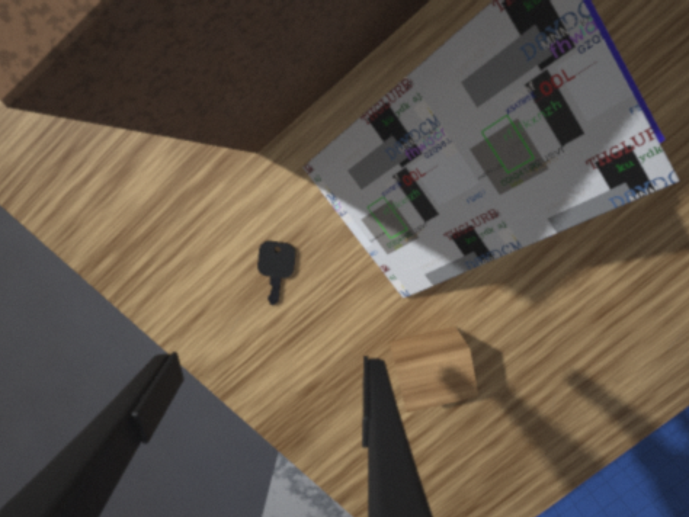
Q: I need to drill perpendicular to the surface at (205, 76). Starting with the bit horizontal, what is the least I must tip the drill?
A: 0 degrees.
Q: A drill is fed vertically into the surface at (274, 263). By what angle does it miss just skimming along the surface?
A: 90 degrees.
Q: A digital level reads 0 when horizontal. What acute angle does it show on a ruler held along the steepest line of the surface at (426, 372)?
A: 0 degrees.
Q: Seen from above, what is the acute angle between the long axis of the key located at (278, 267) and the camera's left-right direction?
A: 83 degrees.
